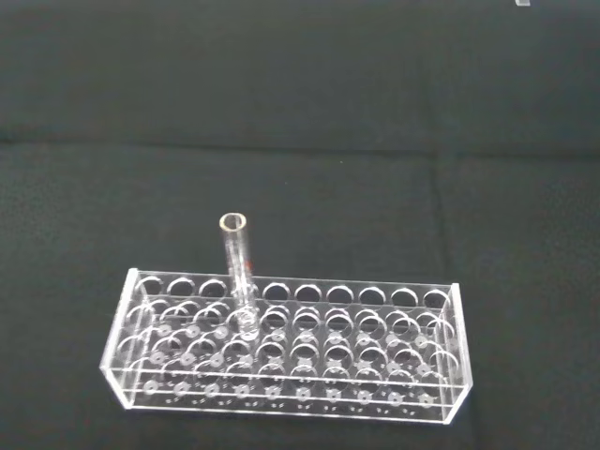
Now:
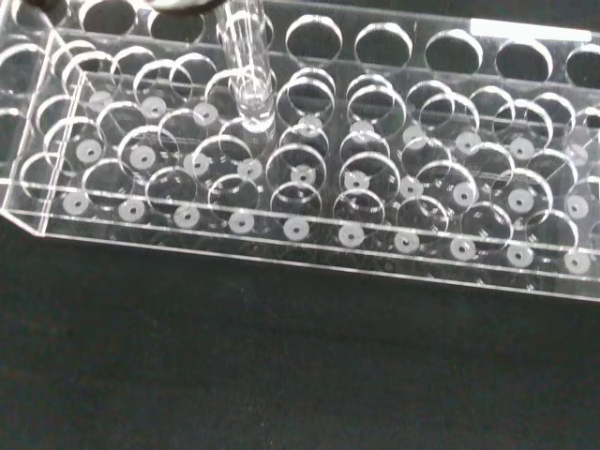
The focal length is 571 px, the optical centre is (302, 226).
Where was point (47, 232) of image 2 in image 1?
[133, 405]
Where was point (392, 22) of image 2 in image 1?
[312, 284]
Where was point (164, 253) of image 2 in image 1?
[199, 412]
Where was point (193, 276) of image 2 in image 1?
[216, 424]
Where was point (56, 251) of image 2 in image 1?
[138, 416]
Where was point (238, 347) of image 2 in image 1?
out of view
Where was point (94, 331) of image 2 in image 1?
out of view
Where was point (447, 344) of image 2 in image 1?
out of view
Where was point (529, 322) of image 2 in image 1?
[405, 438]
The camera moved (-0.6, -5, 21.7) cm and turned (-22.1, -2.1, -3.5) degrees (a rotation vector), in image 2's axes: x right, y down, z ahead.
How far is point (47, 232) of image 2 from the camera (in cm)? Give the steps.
Same point in image 1: (133, 405)
Lens distortion: small
With the camera's turn undone = (133, 405) rotated by (22.1, 2.1, 3.5) degrees = (158, 169)
Parallax in x = 158 − 47 = 111 px
Pixels from centre = 158 − 302 = -144 px
Depth = (focal length × move right − pixels from centre × move ahead) / parallax = (571 × (-0.6) − (-144) × 21.7) / 111 = (-342.6 − (-3124.8)) / 111 = 2782.2 / 111 = 25.1 cm
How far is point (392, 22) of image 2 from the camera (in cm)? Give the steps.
Same point in image 1: (312, 284)
Lens distortion: small
With the camera's turn undone = (312, 284) rotated by (22.1, 2.1, 3.5) degrees = (337, 60)
Parallax in x = 337 − 392 = -55 px
Pixels from centre = 337 − 302 = 35 px
Depth = (focal length × move right − pixels from centre × move ahead) / parallax = (571 × (-0.6) − 35 × 21.7) / (-55) = (-342.6 − 759.5) / (-55) = -1102.1 / (-55) = 20.0 cm
